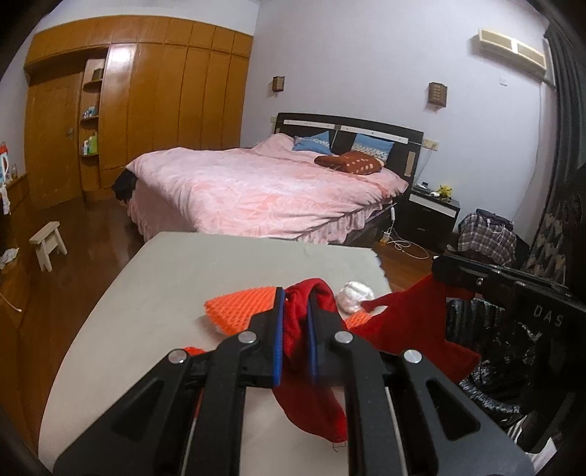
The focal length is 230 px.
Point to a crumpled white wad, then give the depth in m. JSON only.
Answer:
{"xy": [353, 297], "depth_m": 0.355}

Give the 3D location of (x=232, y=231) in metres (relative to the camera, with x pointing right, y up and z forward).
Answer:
(-0.183, 0.027, 0.642)

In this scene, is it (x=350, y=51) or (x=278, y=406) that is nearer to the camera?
(x=278, y=406)

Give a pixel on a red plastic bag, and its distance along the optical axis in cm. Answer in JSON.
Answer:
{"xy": [403, 330], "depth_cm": 16.0}

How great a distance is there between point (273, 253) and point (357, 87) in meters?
2.509

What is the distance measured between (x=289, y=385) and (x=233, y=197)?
0.733 m

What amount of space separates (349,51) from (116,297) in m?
3.061

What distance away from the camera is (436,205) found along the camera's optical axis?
165.2cm

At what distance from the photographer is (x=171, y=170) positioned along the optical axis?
0.995 m

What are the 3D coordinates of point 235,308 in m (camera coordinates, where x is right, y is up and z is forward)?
(-0.076, -0.088, 0.276)

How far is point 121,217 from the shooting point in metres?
1.762

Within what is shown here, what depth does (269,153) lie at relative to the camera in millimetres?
2270

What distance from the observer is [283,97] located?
2747mm

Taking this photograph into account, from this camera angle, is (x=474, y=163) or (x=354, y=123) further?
(x=354, y=123)

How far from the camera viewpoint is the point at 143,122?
84.21 inches

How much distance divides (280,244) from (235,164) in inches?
42.27

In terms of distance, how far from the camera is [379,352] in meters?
0.072

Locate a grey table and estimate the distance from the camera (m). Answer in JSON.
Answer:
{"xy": [220, 264], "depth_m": 0.453}

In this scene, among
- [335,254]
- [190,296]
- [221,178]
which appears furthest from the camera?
[221,178]

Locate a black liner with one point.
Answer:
(487, 366)

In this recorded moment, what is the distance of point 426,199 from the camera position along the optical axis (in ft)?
5.565
